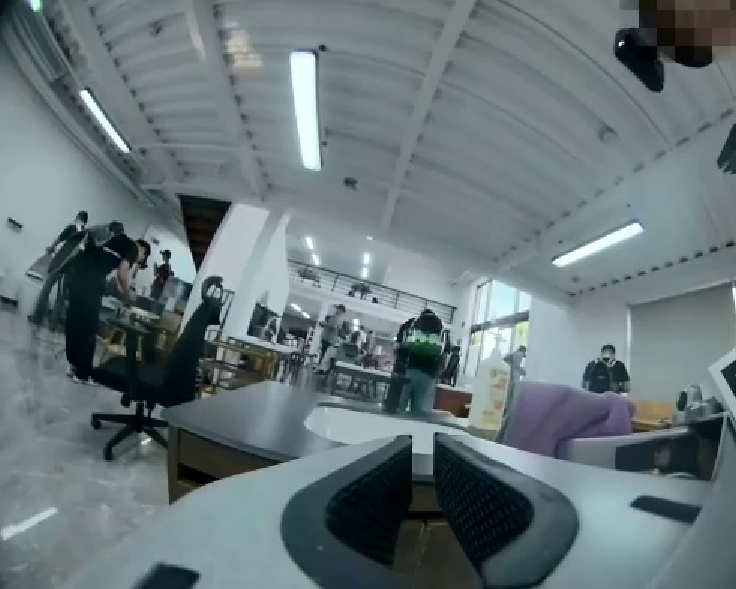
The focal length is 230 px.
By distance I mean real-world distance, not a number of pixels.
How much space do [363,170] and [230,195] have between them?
2.19 meters

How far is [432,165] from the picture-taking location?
2175 mm

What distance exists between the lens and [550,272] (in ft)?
9.88

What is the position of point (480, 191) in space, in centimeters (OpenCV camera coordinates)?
(118.5, -118.5, 222.8)

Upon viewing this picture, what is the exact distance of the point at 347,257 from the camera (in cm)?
438.8

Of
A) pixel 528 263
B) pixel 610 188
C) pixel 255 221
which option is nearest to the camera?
pixel 610 188

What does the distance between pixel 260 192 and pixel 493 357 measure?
3658 mm

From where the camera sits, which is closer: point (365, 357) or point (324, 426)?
point (324, 426)

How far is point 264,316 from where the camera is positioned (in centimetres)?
371.7

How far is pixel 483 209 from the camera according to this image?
246.1cm

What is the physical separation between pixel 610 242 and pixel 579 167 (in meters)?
0.88

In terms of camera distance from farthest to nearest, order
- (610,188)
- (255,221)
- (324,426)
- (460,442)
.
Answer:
(255,221), (610,188), (324,426), (460,442)

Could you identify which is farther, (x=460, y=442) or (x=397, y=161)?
(x=397, y=161)

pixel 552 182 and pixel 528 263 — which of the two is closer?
pixel 552 182

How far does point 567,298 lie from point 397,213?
3.53 meters

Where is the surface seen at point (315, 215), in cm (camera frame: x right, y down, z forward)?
(-77.0, -114.2, 328.5)

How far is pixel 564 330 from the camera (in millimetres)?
3327

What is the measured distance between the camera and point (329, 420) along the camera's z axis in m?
0.48

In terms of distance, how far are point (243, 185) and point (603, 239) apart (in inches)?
186.99

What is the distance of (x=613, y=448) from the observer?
68 mm

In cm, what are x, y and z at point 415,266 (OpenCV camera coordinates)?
(88.6, -54.8, 420.4)

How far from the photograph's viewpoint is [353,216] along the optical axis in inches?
130.71

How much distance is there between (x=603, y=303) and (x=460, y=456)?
4.72 meters
